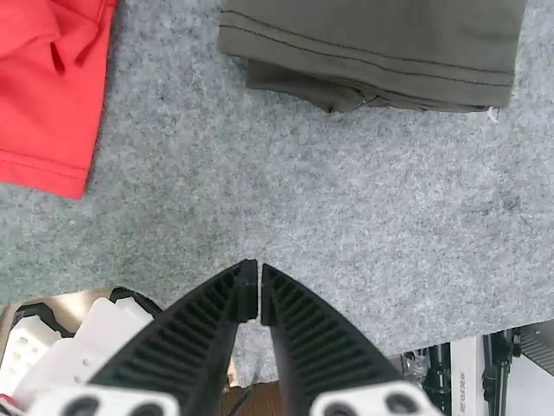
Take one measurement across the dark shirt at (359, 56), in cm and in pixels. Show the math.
Real size ≈ 14.2 cm
Edge pixels: (238, 56), (515, 56)
Apparent size = 515 − 238 = 277 px
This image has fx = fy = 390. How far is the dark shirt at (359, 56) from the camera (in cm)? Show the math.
Depth = focal length × real size ÷ apparent size = 390 × 14.2 ÷ 277 = 20.0 cm
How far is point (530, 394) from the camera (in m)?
1.00
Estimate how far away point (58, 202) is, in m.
0.22
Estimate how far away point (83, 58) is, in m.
0.20
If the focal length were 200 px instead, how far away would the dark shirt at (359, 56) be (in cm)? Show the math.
Depth = focal length × real size ÷ apparent size = 200 × 14.2 ÷ 277 = 10.3 cm
